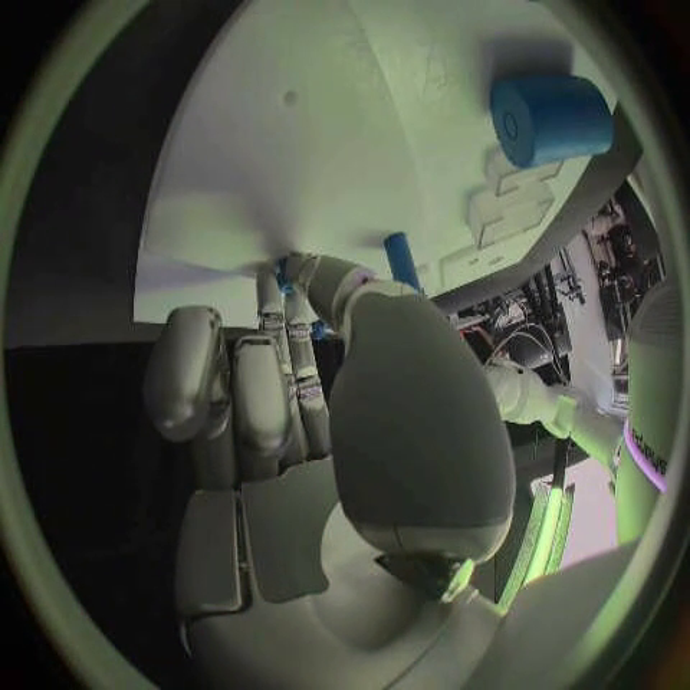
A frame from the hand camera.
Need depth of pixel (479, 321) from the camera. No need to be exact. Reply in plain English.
It's roughly 141 centimetres from the lens.
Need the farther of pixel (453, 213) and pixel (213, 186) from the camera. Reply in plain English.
Pixel (453, 213).
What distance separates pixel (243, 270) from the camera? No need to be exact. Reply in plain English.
I'd say 12 centimetres.
